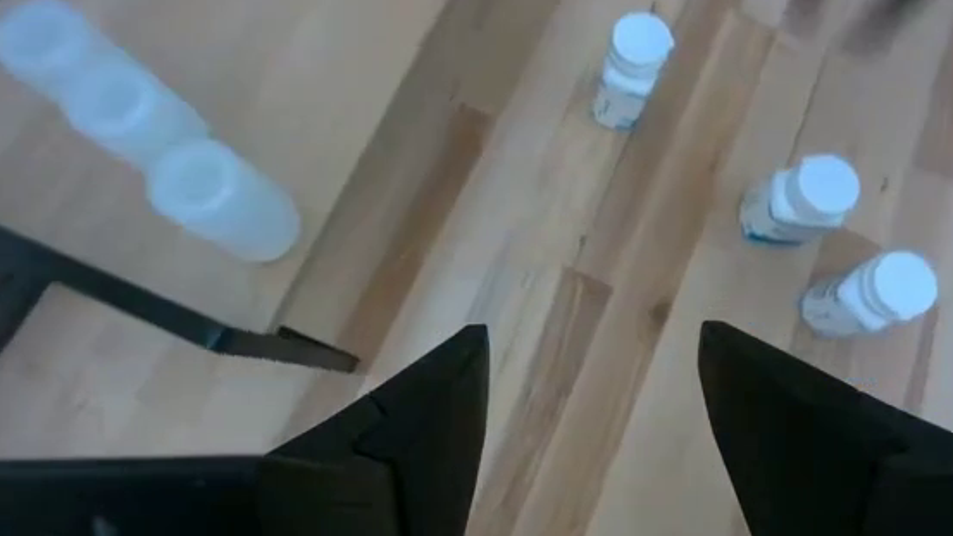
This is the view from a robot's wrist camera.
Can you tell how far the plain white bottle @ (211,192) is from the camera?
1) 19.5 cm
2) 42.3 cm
1
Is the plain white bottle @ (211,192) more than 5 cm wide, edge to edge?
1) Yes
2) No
2
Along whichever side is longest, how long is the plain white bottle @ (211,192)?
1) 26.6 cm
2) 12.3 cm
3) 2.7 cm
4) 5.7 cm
4
